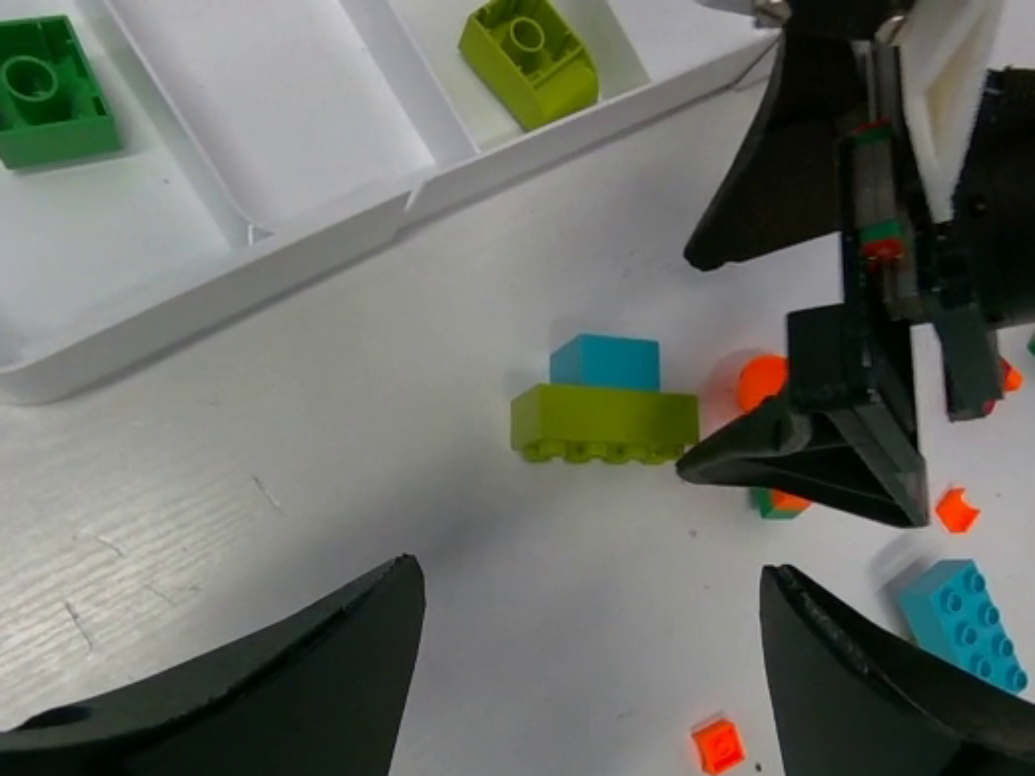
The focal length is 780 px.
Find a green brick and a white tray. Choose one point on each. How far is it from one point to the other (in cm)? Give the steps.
Green brick: pixel (575, 423), depth ≈ 27.2 cm
White tray: pixel (296, 130), depth ≈ 26.8 cm
Difference in the image plane ≈ 14.0 cm
Depth difference = 27.2 - 26.8 = 0.4 cm
Distance = √(difference in the image plane² + depth difference²) = √(14.0² + 0.4²) = 14.0 cm
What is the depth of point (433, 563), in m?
0.277
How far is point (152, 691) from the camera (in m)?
0.084
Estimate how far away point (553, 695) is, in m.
0.290
